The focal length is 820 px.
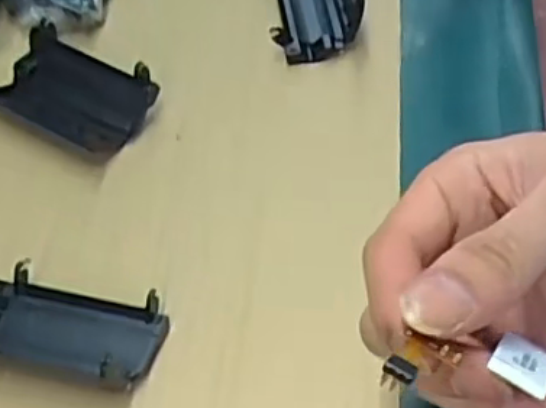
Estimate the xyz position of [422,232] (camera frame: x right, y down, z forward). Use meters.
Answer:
(0.045, 0.008, 0.242)

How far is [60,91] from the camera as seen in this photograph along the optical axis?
40.1 cm

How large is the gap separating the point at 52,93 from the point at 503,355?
0.882 feet

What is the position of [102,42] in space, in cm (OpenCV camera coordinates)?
(-8.4, -8.0, 42.9)

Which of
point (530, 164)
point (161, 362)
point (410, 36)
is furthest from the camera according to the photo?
point (410, 36)

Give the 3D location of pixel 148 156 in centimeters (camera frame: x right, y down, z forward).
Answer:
(-5.6, -2.1, 38.5)

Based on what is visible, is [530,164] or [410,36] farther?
[410,36]

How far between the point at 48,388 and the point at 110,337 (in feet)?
0.092

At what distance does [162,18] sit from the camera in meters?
0.430

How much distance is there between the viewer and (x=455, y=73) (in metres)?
0.420

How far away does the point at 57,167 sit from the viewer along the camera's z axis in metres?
0.382

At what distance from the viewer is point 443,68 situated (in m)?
0.420

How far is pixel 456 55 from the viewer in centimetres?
42.6

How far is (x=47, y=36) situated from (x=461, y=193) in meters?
0.236

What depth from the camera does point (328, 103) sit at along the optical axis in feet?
1.336

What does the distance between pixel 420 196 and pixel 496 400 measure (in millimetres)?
68

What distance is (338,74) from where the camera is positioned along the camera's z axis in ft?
1.340

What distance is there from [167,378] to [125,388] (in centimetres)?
1.5

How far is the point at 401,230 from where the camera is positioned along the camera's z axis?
23.9 cm

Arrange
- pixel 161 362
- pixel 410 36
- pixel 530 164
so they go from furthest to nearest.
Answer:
pixel 410 36
pixel 161 362
pixel 530 164
